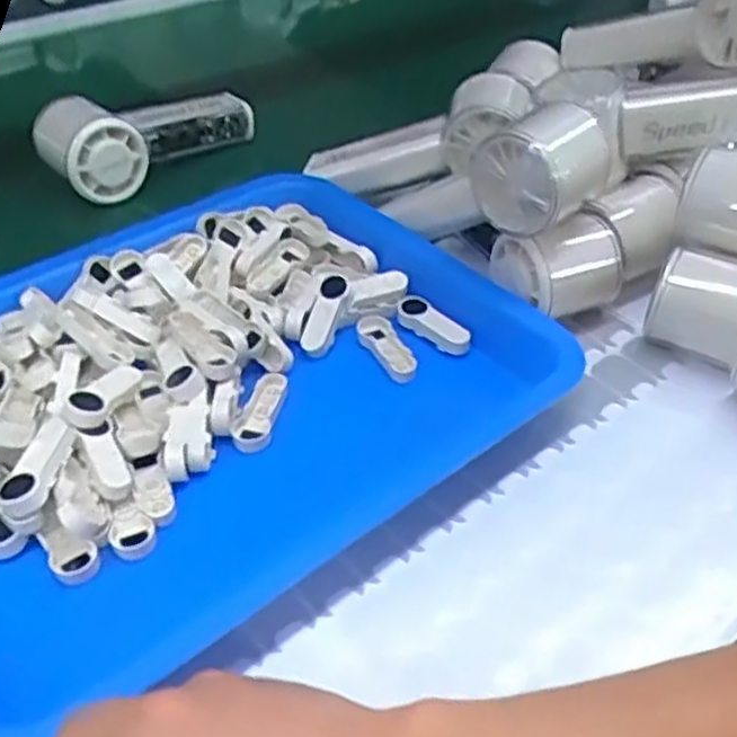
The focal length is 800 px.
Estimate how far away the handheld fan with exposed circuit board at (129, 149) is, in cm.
58.1
